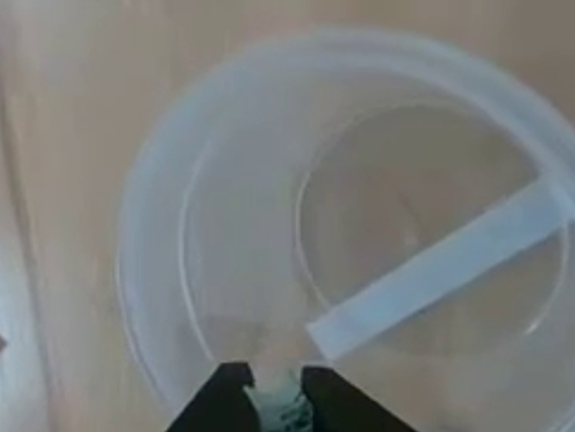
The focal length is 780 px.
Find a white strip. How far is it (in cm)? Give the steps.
Location: (428, 275)
Edges: (319, 346), (559, 198)
Span in the image = √((559 - 319)² + (346 - 198)²) = 282 px
Physical span ≈ 7.6 cm
Distance from the camera = focal length · physical span / span in the image = 780 · 7.6 / 282 = 21.0 cm
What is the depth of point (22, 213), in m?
0.27
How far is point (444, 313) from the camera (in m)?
0.20
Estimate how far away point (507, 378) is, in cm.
20.0
